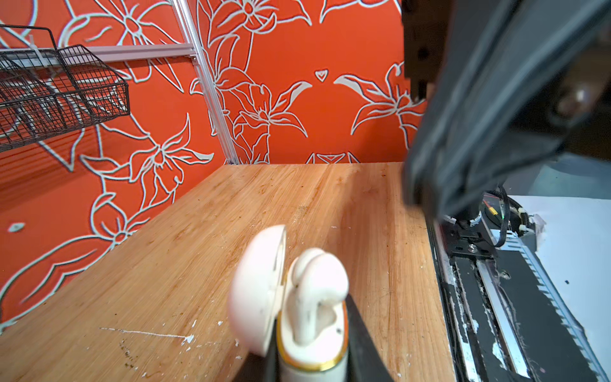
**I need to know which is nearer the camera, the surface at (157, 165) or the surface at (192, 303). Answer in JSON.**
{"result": "surface at (192, 303)"}

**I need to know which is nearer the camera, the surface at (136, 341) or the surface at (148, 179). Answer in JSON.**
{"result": "surface at (136, 341)"}

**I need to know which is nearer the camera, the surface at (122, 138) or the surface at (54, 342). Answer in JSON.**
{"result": "surface at (54, 342)"}

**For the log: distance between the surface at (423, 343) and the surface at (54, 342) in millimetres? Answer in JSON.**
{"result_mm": 552}

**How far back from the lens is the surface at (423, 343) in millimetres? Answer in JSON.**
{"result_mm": 259}

